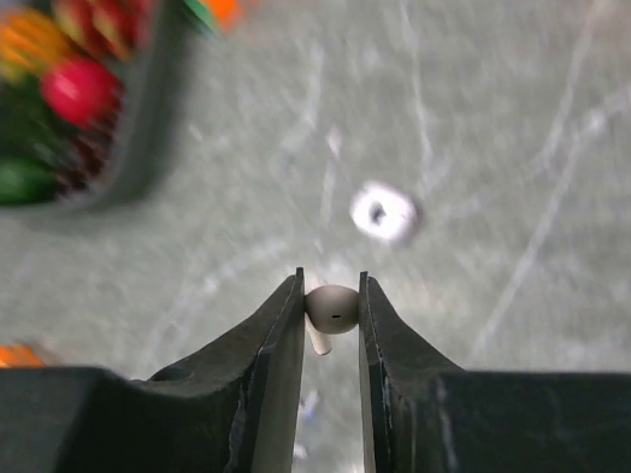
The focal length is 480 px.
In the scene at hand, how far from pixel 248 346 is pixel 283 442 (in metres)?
0.037

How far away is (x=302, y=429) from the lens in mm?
411

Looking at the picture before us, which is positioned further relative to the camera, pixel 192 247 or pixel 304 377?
pixel 192 247

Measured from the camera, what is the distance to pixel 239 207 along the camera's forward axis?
19.74 inches

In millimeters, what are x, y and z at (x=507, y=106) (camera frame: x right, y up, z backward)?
(171, 115, -407)

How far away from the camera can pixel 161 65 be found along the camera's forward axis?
0.561 meters

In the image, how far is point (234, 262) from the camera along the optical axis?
1.592 ft

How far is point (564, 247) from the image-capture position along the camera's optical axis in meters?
0.359

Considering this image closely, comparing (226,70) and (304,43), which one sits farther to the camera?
(226,70)

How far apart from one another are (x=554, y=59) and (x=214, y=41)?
0.388 metres

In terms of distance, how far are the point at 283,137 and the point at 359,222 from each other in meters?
0.144

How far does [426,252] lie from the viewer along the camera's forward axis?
0.405 metres

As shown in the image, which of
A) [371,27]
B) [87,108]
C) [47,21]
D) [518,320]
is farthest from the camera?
[47,21]

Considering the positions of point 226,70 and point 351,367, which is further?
point 226,70

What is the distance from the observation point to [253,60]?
54.8 cm

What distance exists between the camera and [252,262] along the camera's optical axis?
18.77 inches

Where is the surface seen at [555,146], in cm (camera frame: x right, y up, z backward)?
(20.1, 7.6, -38.1)

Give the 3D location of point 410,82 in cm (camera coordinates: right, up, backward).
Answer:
(9.2, 15.0, -45.5)

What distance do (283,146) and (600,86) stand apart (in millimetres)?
299

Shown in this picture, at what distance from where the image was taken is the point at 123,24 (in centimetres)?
57.6

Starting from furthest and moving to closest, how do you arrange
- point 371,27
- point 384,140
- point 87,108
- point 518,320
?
point 87,108
point 371,27
point 384,140
point 518,320

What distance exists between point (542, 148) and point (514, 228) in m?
0.073

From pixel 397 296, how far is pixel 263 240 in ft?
0.494
